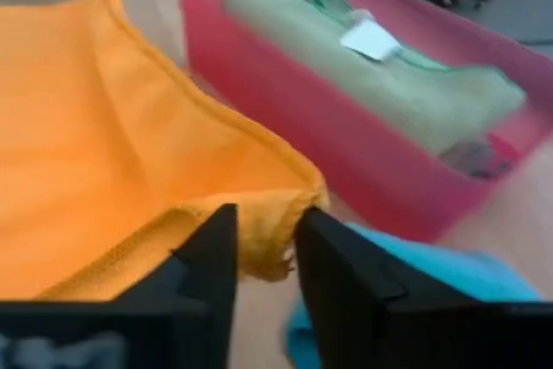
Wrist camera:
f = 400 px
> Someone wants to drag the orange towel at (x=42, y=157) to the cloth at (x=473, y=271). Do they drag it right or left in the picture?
right
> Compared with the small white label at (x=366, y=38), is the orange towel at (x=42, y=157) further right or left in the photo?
left
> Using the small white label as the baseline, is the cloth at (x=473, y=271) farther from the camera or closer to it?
closer
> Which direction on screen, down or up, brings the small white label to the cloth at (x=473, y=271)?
down
